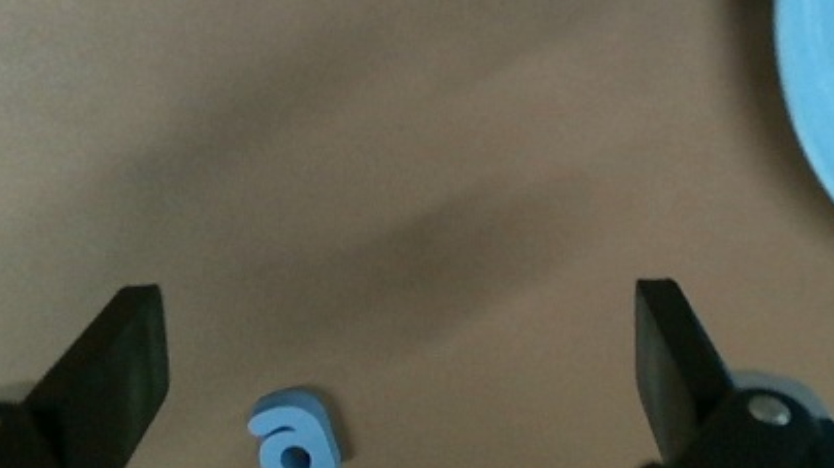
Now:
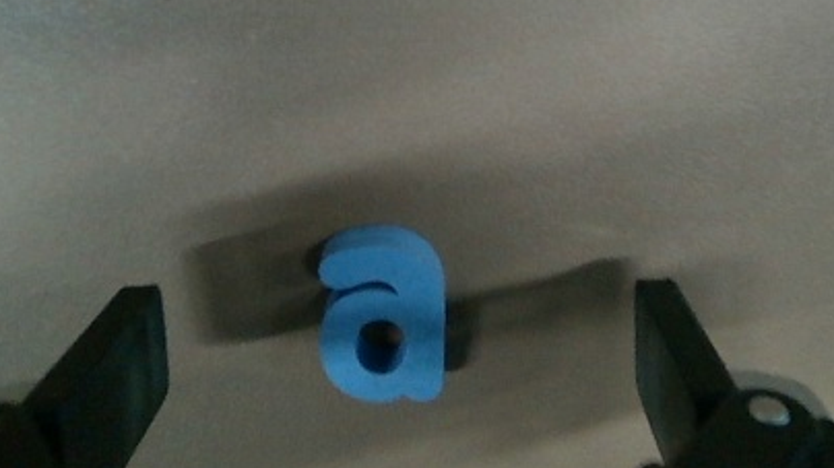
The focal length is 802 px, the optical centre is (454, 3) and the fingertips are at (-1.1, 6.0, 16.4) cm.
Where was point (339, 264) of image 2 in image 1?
[262, 420]
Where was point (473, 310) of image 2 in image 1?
[350, 427]
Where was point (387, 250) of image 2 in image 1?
[292, 408]
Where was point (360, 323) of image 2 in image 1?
[280, 449]
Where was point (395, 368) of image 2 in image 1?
out of view
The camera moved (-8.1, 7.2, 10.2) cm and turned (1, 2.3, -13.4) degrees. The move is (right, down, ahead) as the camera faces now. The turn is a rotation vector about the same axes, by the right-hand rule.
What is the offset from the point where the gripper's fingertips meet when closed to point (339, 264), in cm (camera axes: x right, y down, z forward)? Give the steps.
Same point in image 1: (262, 420)
Lens distortion: small
Corrected for the turn = (262, 420) rotated by (-1, -2.3, 13.4) degrees = (130, 382)
Disparity in x = 130 - 339 = -209 px
Pixels from centre = 130 - 454 = -324 px
Depth = (focal length * move right - pixels from centre * move ahead) / disparity = (802 * (-8.1) - (-324) * 10.2) / (-209) = (-6496.2 - (-3304.8)) / (-209) = -3191.4 / (-209) = 15.3 cm
Right of the camera = (x - centre x) * depth / focal length = (339 - 454) * 15.3 / 802 = -2.2 cm
Down from the camera = (y - centre y) * depth / focal length = (264 - 3) * 15.3 / 802 = 5.0 cm
Offset = (right, down, depth) - fingertips = (-2.2, 5.0, 15.3) - (-1.1, 6.0, 16.4) = (-1.1, -1.0, -1.1) cm
Between the fingers? maybe
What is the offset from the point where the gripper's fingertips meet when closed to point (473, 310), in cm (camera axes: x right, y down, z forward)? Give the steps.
Same point in image 1: (350, 427)
Lens distortion: small
Corrected for the turn = (350, 427) rotated by (-1, -2.3, 13.4) degrees = (217, 408)
Disparity in x = 217 - 473 = -256 px
Pixels from centre = 217 - 454 = -237 px
Depth = (focal length * move right - pixels from centre * move ahead) / disparity = (802 * (-8.1) - (-237) * 10.2) / (-256) = (-6496.2 - (-2417.4)) / (-256) = -4078.8 / (-256) = 15.9 cm
Right of the camera = (x - centre x) * depth / focal length = (473 - 454) * 15.9 / 802 = 0.4 cm
Down from the camera = (y - centre y) * depth / focal length = (310 - 3) * 15.9 / 802 = 6.1 cm
Offset = (right, down, depth) - fingertips = (0.4, 6.1, 15.9) - (-1.1, 6.0, 16.4) = (1.5, 0.1, -0.5) cm
Between the fingers? yes
